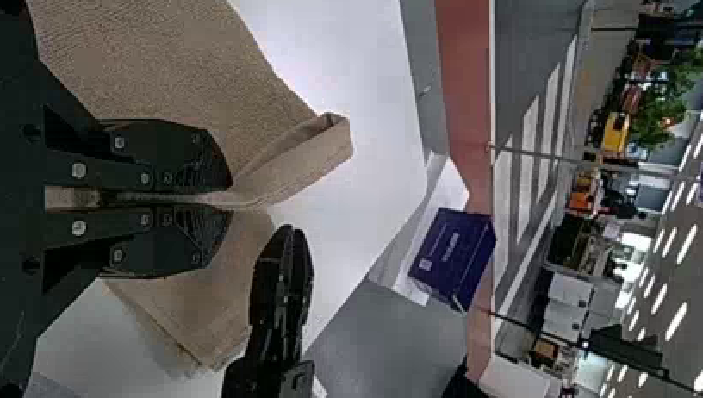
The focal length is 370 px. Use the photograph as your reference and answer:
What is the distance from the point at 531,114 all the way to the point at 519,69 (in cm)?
91.7

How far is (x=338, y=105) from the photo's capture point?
52.4cm

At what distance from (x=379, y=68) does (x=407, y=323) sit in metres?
2.997

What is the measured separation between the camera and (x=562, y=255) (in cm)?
831.2

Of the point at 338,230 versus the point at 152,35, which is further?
the point at 338,230

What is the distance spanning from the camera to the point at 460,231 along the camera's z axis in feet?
7.387

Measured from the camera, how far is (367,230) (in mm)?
658

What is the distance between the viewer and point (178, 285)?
1.267ft

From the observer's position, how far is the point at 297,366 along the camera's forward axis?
34.9 cm

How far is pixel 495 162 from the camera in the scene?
390.8 centimetres

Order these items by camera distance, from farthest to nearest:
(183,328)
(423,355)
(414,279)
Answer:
(423,355), (414,279), (183,328)

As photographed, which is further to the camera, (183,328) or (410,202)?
(410,202)

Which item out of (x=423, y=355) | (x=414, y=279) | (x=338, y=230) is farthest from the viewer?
(x=423, y=355)

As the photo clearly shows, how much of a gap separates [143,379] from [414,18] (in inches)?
87.23

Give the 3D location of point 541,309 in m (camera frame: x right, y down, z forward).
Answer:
(4.150, 2.406, 8.028)

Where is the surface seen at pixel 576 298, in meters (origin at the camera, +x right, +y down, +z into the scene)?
(4.670, 2.078, 7.625)

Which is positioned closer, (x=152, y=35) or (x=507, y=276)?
(x=152, y=35)

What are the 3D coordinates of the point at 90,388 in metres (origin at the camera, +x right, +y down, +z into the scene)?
(-0.250, 0.182, 0.358)

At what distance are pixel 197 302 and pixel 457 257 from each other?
6.392 feet

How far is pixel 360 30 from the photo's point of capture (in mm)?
516

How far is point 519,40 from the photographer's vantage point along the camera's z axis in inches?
144.63

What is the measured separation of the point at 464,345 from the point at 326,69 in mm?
4959

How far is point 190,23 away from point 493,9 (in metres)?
3.315
